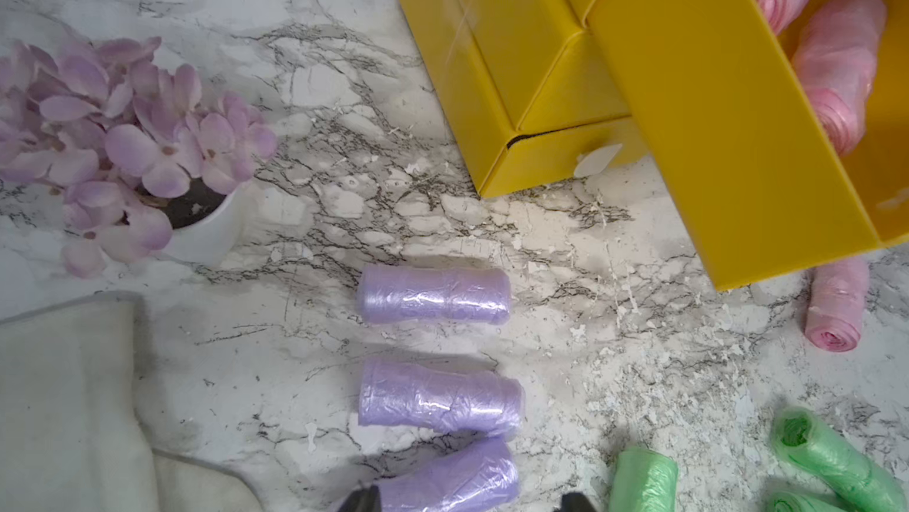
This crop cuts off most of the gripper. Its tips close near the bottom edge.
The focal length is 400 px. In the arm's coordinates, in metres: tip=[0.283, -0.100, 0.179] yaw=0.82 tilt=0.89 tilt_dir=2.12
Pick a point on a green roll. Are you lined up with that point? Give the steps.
Green roll: at (808, 444)
Going straight down, the gripper lands at: (385, 474)
Offset right in the picture: about 0.323 m
Offset up in the picture: about 0.014 m
Picture right, in the arm's axes = (cos(yaw), sin(yaw)) = (cos(0.82), sin(0.82)) = (0.682, 0.731)
Picture up, in the arm's axes = (-sin(yaw), cos(yaw)) = (-0.731, 0.682)
Move = offset right * picture right + offset up * picture up = 0.323 * (0.682, 0.731) + 0.014 * (-0.731, 0.682) = (0.210, 0.246) m
Goal = tip + move = (0.283, -0.100) + (0.210, 0.246) = (0.493, 0.146) m
Distance to move = sqrt(0.210^2 + 0.246^2) = 0.323 m
Lined up (within 0.02 m)? 0.323 >= 0.02, so no
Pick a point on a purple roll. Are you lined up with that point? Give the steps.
Purple roll: at (400, 292)
Going straight down, the gripper lands at: (385, 474)
Offset right in the picture: about 0.001 m
Offset up in the picture: about 0.099 m
Picture right, in the arm's axes = (cos(yaw), sin(yaw)) = (cos(0.82), sin(0.82)) = (0.682, 0.731)
Picture up, in the arm's axes = (-sin(yaw), cos(yaw)) = (-0.731, 0.682)
Move = offset right * picture right + offset up * picture up = 0.001 * (0.682, 0.731) + 0.099 * (-0.731, 0.682) = (-0.072, 0.068) m
Goal = tip + move = (0.283, -0.100) + (-0.072, 0.068) = (0.211, -0.032) m
Distance to move = sqrt((-0.072)^2 + 0.068^2) = 0.099 m
Lined up (within 0.02 m)? 0.099 >= 0.02, so no
